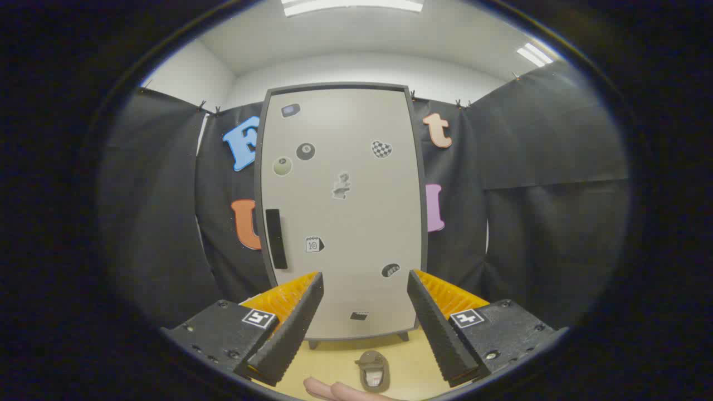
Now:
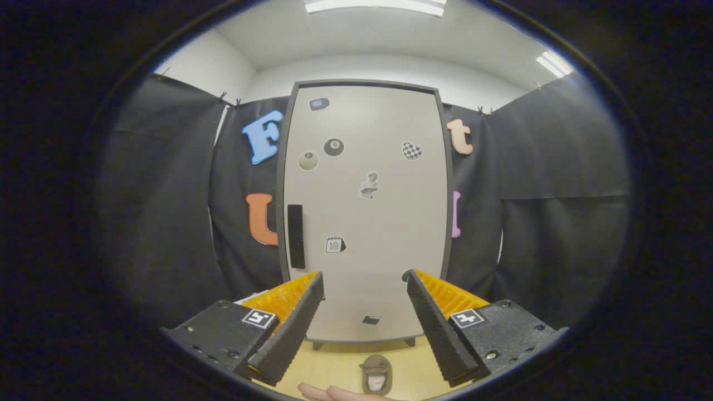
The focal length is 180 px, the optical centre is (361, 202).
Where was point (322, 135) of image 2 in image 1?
[294, 140]
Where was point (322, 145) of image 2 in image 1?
[294, 150]
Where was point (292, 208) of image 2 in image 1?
[270, 212]
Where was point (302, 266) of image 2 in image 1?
[284, 267]
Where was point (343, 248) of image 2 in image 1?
[321, 247]
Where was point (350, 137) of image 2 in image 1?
[320, 141]
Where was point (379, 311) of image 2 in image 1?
[365, 306]
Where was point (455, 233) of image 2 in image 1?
[438, 225]
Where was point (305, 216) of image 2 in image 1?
[283, 220]
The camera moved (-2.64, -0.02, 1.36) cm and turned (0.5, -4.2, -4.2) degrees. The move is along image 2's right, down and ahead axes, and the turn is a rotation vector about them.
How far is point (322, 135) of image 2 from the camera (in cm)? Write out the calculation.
Same point in image 1: (294, 140)
Lens distortion: too large to triangulate
Depth ~ 34.7 cm
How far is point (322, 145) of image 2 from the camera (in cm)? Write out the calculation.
Same point in image 1: (294, 150)
Lens distortion: too large to triangulate
Depth ~ 34.7 cm
